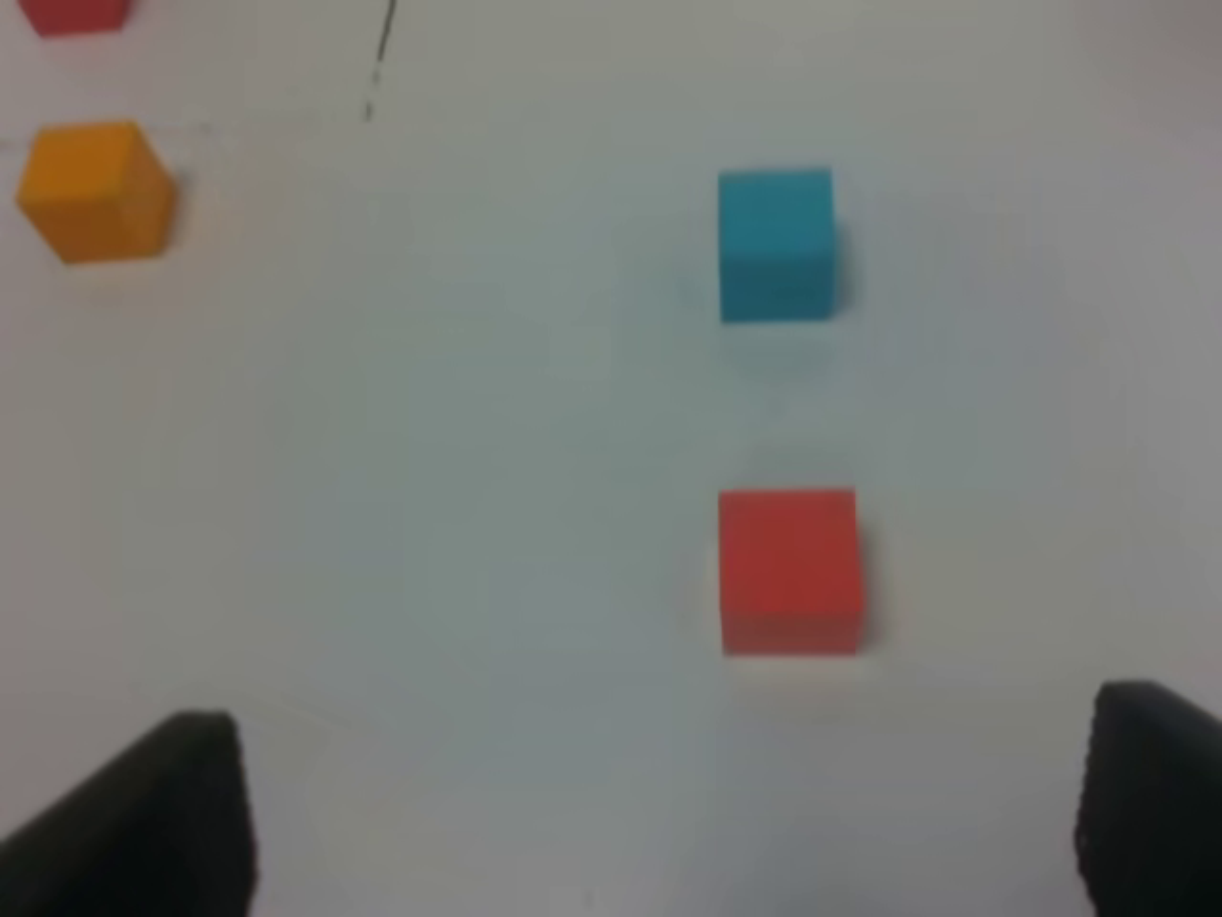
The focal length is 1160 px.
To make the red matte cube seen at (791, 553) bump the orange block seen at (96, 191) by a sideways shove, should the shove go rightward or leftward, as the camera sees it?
leftward
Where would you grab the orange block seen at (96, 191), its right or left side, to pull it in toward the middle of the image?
right
